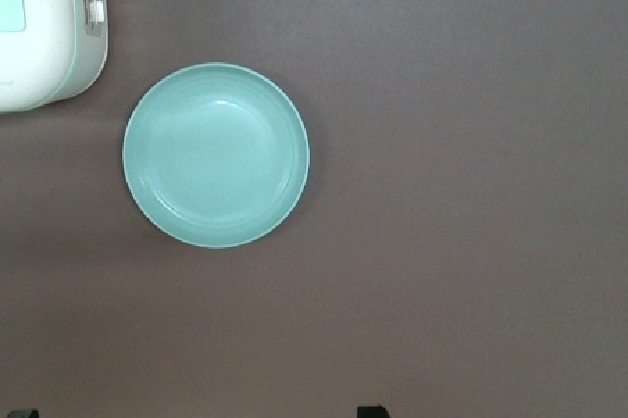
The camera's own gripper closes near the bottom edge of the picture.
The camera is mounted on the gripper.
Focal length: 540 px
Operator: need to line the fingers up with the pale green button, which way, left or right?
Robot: left
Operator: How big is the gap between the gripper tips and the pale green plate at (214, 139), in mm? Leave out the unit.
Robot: 448
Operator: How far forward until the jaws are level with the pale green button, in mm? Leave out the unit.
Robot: 245
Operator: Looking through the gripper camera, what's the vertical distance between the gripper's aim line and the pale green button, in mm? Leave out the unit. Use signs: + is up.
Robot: +177
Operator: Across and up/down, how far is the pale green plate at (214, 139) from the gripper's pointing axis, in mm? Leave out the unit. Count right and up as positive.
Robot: -18, +82
